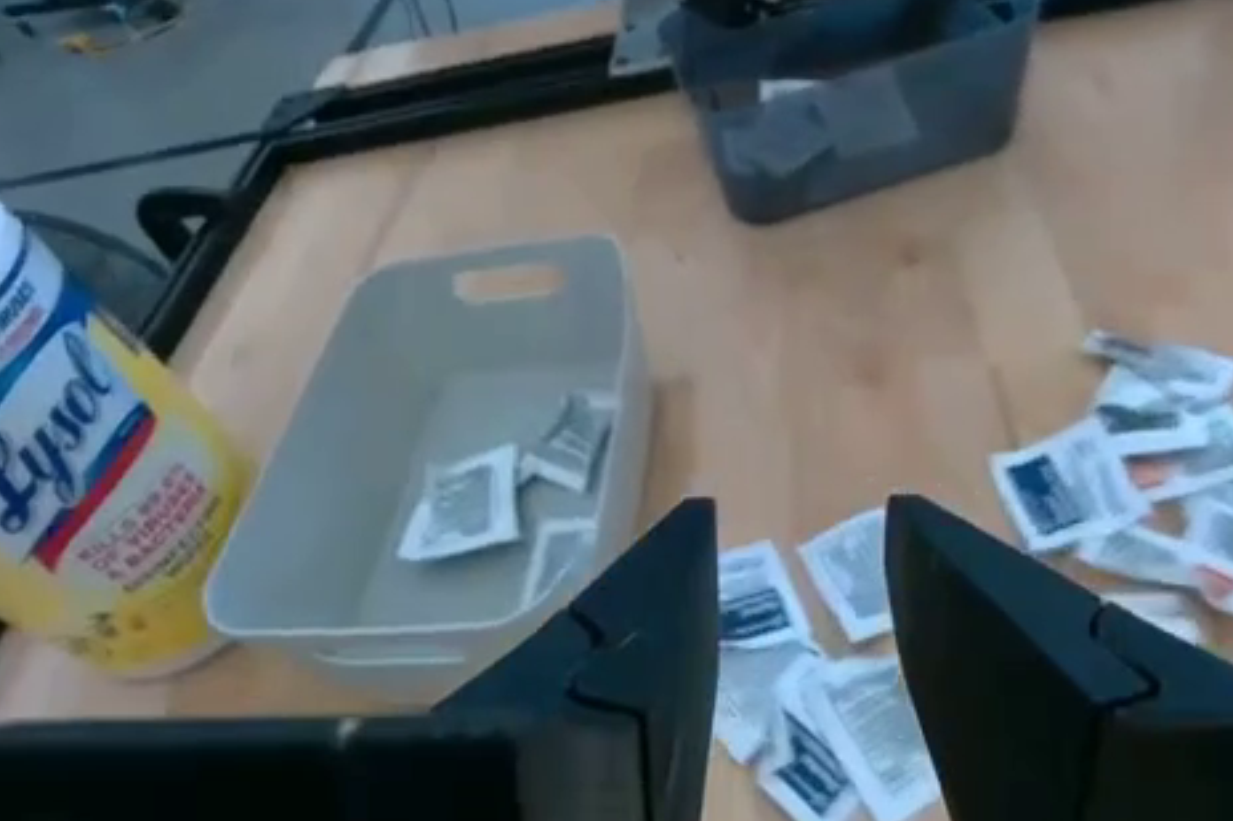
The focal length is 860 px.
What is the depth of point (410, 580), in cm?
38.4
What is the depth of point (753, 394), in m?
0.42
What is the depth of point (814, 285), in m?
0.46
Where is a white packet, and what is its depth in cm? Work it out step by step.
Location: (1064, 484)
Opposite edges: (1007, 510), (1123, 465)
Size in pixels = sqrt((1123 - 1007)^2 + (510 - 465)^2) = 124 px
True size: about 5.1 cm
Depth = focal length * true size / size in pixels = 860 * 5.1 / 124 = 35.4 cm
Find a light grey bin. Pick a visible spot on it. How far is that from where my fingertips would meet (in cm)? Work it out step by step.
Where the fingertips would meet: at (793, 524), depth: about 11.0 cm
Light grey bin: at (455, 362), depth: about 45.1 cm
Forward = object depth - fingertip depth = 45.1 - 11.0 = 34.1 cm
Right of the fingertips: about -14.5 cm
Down from the fingertips: about -2.5 cm
Distance = sqrt(forward^2 + right^2 + down^2) = sqrt(34.1^2 + (-14.5)^2 + (-2.5)^2) = 37.1 cm
